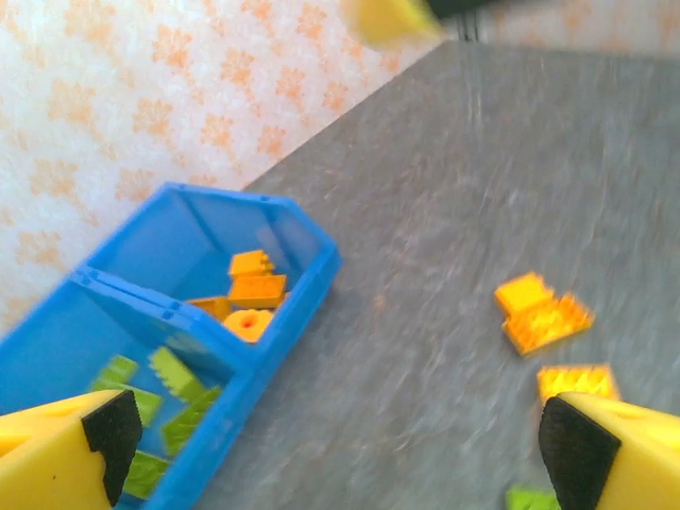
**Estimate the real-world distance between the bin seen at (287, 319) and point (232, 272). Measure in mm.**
127mm

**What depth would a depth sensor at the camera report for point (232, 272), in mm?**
488mm

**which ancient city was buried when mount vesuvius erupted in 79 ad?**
pompeii was buried by that eruption, along with nearby herculaneum.

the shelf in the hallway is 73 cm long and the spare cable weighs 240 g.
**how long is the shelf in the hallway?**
the hallway shelf is 73 cm long.

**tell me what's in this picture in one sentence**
a gripper with yellow and black fingers is over a grey surface with a few orange and green toy bricks on it, next to blue bins holding more bricks, with a floral patterned surface behind.

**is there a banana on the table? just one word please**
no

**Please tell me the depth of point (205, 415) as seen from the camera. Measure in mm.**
344mm

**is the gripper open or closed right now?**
the gripper is open.

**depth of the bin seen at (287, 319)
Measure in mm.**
394mm

